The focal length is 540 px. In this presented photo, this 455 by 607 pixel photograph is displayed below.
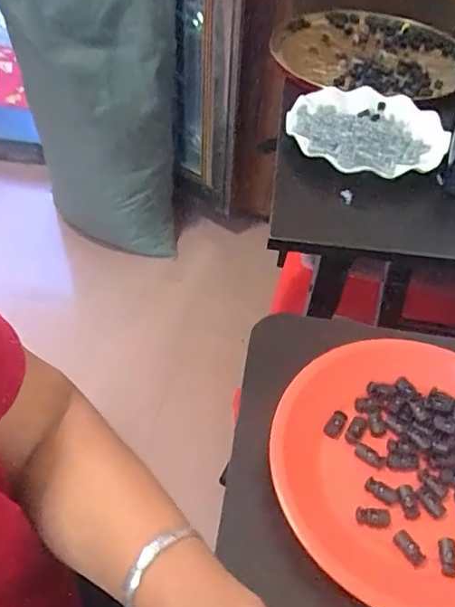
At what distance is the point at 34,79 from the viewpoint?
1262 millimetres

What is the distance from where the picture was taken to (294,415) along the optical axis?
14.81 inches

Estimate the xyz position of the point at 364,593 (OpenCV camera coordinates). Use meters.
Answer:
(0.076, 0.161, 0.301)

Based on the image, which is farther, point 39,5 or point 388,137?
point 39,5

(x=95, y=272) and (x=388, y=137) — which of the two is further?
(x=95, y=272)

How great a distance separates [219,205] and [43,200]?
0.74m

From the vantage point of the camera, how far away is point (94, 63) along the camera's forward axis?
124.4 cm

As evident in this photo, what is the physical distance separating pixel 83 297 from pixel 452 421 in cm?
159.3

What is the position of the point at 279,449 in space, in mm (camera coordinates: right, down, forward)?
(34, 95, 354)

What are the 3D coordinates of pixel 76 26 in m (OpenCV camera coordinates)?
(-0.333, -0.609, 1.198)

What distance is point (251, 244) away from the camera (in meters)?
1.71

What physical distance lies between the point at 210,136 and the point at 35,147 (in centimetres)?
62.9

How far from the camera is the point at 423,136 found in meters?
0.64

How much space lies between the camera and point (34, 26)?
3.872 feet

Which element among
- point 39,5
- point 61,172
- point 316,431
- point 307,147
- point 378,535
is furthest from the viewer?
point 61,172

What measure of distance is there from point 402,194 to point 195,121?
40.50 inches

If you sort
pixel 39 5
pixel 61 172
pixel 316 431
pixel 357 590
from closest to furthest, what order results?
pixel 357 590, pixel 316 431, pixel 39 5, pixel 61 172

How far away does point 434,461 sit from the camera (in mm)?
374

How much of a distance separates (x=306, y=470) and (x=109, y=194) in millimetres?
1270

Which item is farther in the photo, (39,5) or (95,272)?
(95,272)

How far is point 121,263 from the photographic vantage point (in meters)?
1.75

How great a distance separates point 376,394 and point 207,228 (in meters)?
1.36

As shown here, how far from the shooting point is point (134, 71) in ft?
4.28
